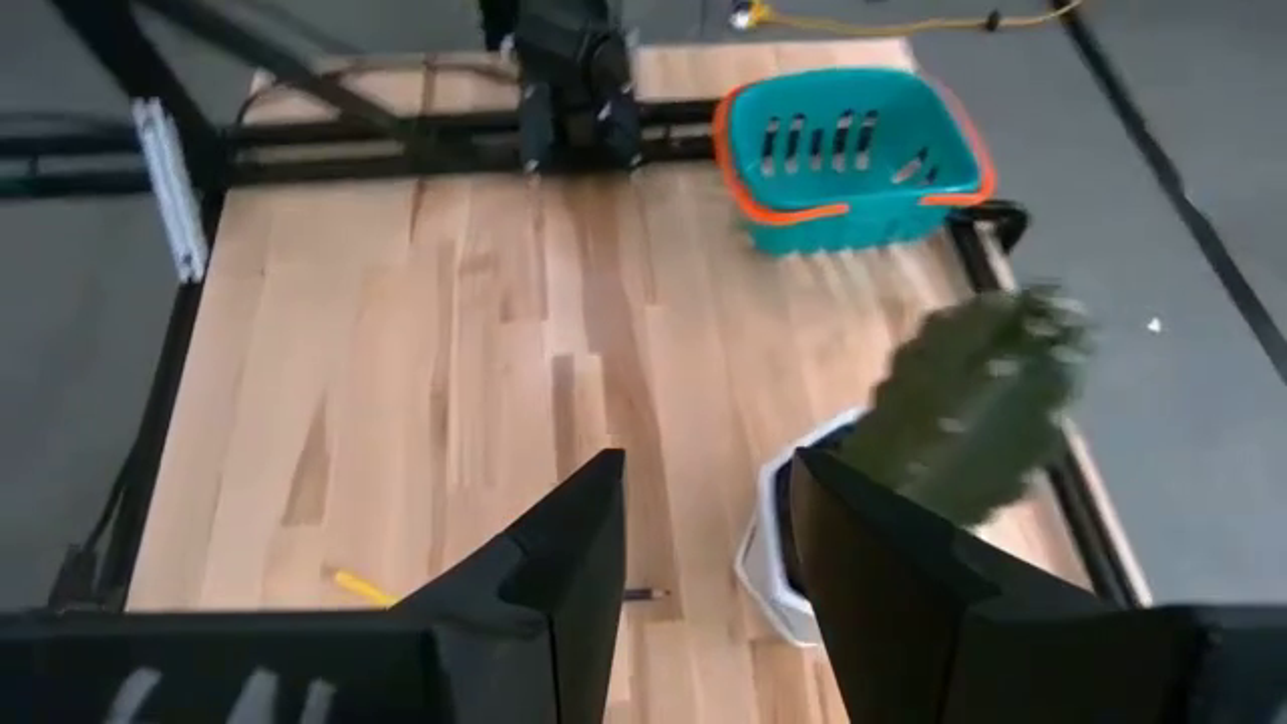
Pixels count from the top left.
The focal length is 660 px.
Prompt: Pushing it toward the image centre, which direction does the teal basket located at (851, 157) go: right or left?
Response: Left.

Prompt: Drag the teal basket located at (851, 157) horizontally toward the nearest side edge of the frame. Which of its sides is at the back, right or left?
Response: Left.

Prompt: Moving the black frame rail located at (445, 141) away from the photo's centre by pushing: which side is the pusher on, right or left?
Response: Right.

